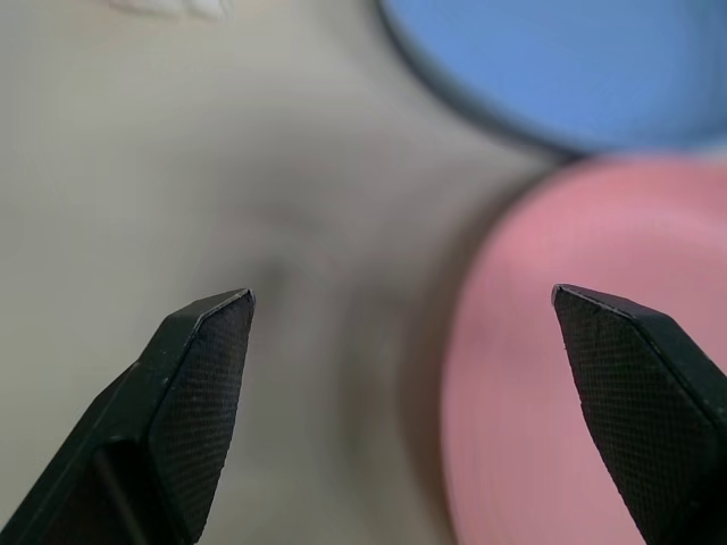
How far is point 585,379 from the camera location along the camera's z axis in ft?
0.287

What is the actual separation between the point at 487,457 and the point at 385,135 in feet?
0.404

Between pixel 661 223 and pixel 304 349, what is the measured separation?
14.9cm

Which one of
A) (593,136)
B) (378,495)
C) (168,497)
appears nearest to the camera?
(168,497)

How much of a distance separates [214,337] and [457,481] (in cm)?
8.8

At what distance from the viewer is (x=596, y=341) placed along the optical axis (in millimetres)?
84

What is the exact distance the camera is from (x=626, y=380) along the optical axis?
0.243 ft

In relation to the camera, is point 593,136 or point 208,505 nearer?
point 208,505

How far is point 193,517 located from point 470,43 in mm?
204

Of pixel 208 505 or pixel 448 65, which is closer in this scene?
pixel 208 505

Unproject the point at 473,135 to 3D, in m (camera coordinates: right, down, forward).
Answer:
(0.048, -0.057, 0.186)

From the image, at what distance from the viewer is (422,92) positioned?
0.627 feet

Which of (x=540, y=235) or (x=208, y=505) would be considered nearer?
(x=208, y=505)

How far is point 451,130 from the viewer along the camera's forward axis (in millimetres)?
186

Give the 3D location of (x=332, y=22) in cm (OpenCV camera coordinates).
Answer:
(-1.2, -11.2, 19.8)

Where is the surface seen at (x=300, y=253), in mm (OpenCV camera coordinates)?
(-20, -6, 157)

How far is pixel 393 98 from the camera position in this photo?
18.8 centimetres

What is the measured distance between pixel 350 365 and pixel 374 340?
0.038 feet

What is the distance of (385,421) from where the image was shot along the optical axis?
0.137 metres

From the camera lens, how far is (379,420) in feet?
0.448

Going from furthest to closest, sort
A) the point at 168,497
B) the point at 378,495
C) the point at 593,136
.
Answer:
the point at 593,136 → the point at 378,495 → the point at 168,497

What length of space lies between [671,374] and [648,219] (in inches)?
5.33

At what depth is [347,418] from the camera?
13.6 centimetres
